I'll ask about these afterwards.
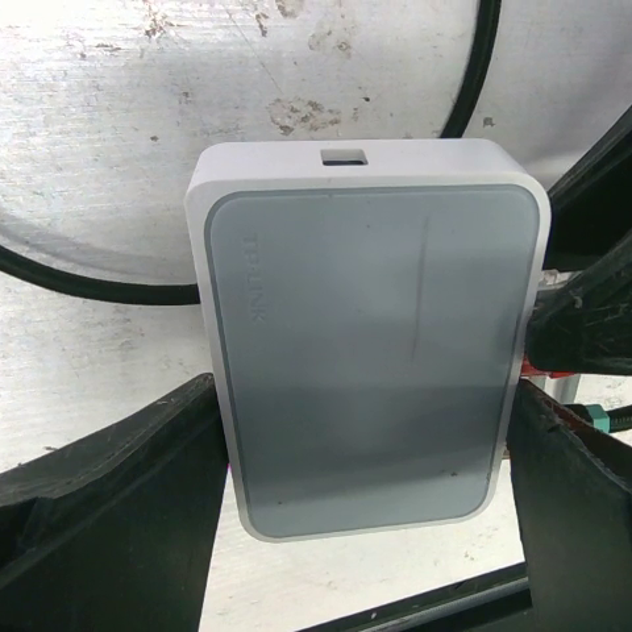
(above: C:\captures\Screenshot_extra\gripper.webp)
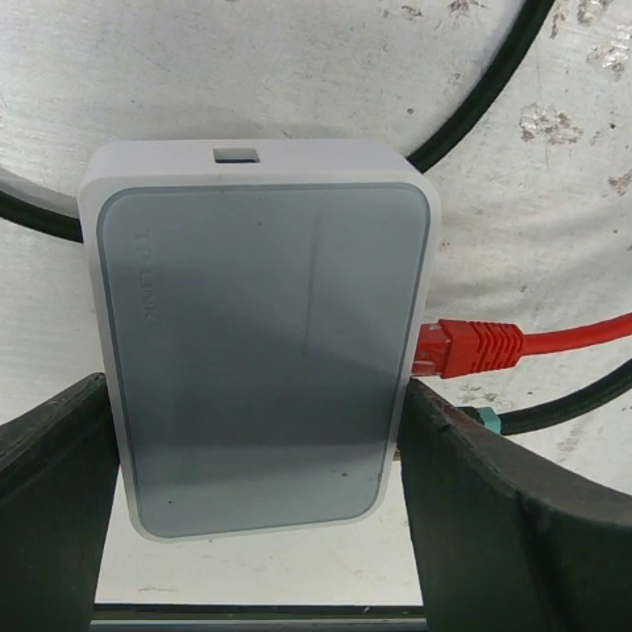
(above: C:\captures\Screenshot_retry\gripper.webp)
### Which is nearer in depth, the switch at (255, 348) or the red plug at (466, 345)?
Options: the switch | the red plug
the switch

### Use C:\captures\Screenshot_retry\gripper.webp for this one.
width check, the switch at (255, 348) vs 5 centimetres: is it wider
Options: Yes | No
Yes

